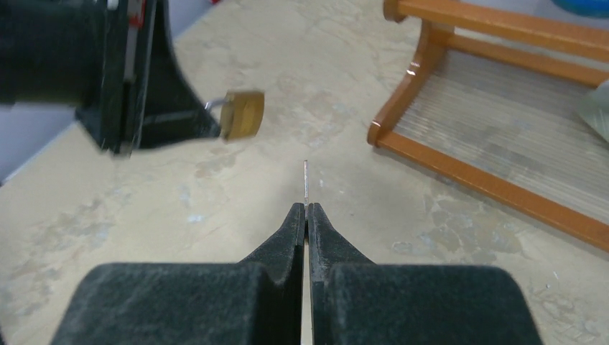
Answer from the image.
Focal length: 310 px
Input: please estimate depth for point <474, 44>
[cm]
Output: 38.5 centimeters.
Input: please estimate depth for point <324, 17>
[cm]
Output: 50.5 centimeters.
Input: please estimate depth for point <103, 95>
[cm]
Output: 16.6 centimeters.
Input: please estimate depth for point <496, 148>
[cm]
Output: 33.4 centimeters.
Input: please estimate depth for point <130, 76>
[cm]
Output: 17.7 centimeters.
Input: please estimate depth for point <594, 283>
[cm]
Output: 26.0 centimeters.
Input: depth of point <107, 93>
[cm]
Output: 16.7 centimeters or so.
